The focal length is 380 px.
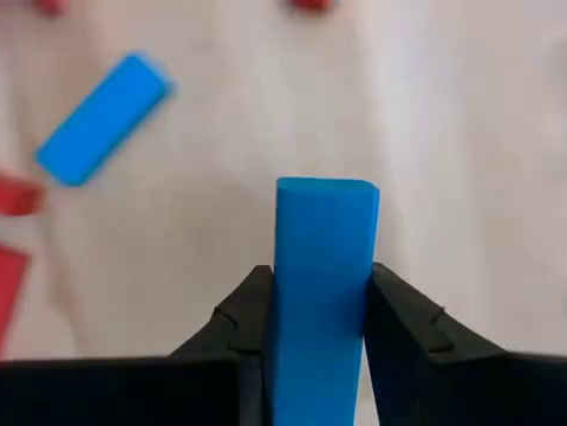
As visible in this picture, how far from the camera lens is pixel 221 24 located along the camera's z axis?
20.2 cm

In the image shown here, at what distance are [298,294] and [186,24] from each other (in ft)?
0.564

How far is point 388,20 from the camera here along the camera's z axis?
207mm

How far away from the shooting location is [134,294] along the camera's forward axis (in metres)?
0.209

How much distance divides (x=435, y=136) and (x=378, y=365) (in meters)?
0.164

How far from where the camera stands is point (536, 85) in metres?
0.214

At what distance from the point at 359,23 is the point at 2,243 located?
0.743ft

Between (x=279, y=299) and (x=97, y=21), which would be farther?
(x=97, y=21)

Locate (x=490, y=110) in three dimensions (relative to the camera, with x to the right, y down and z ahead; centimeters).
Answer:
(11.6, -5.7, 21.3)

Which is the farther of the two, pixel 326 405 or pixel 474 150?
pixel 474 150

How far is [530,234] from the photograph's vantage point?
0.722ft

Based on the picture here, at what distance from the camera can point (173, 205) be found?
0.207 meters

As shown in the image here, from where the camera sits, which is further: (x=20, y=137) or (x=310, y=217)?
(x=20, y=137)

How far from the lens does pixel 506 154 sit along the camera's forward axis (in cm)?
21.6

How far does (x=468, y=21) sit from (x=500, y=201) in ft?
0.331

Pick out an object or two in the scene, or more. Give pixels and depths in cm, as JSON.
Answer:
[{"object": "blue block", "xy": [324, 260], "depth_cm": 8.8}]

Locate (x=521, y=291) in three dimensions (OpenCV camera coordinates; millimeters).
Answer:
(139, 46, 222)

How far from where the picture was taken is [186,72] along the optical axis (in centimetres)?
20.2
